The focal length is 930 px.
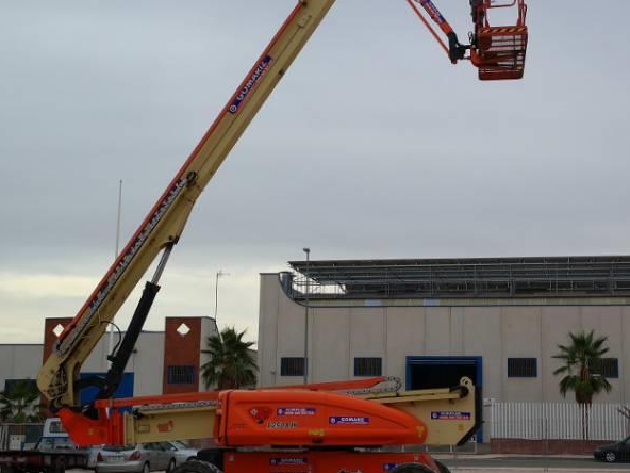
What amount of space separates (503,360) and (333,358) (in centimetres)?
952

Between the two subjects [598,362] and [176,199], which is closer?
[176,199]

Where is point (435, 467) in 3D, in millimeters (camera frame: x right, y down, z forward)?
(2090, 3988, 16018)

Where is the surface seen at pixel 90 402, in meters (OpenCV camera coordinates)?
(-3.94, 2.92, 16.70)

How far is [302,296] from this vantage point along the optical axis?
55.3 m

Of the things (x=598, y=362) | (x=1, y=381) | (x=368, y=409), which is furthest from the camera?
(x=1, y=381)

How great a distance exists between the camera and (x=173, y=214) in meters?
17.4

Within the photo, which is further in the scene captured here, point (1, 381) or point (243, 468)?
point (1, 381)

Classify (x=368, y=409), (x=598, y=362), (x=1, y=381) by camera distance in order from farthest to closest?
(x=1, y=381), (x=598, y=362), (x=368, y=409)

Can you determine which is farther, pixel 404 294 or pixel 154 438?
pixel 404 294

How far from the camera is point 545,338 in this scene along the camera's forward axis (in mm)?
50161

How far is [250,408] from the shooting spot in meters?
15.6

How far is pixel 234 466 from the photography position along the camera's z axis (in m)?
16.1

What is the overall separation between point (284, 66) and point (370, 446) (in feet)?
23.8

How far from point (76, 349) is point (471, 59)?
873 centimetres

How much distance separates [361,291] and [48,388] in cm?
4439

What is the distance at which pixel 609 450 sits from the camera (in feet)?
132

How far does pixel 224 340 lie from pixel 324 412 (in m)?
35.9

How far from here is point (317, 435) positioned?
1524 cm

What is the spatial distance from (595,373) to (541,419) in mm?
5015

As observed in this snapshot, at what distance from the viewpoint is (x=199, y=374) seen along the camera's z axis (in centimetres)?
5275

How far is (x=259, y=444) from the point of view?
1556 centimetres

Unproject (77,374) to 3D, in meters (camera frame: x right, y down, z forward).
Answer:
(-4.22, 2.46, 16.88)
